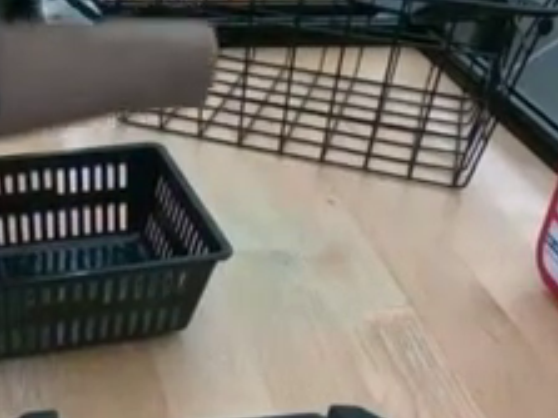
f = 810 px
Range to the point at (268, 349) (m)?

About 0.393 m

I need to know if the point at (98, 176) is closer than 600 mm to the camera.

Yes

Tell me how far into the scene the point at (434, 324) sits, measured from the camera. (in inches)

About 17.0 in

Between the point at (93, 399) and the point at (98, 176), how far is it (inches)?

About 5.1 in

